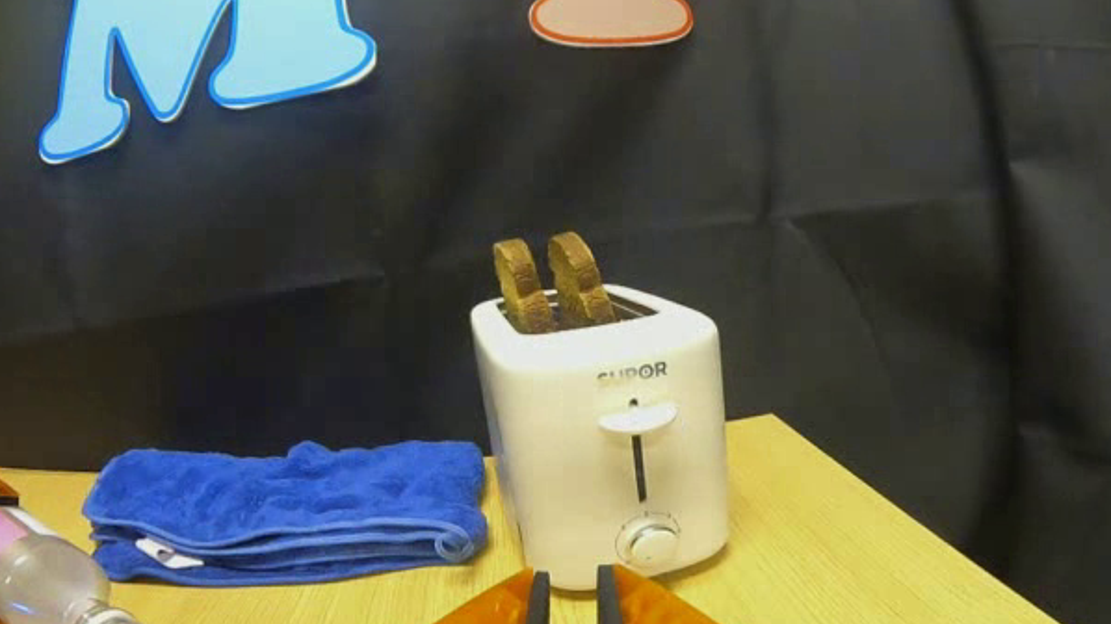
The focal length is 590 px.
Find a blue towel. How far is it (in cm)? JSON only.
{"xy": [212, 519], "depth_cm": 35.4}
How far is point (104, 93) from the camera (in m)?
0.385
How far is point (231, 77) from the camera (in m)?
0.410
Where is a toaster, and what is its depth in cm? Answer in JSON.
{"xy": [601, 392], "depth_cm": 27.6}
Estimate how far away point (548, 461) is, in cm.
28.4
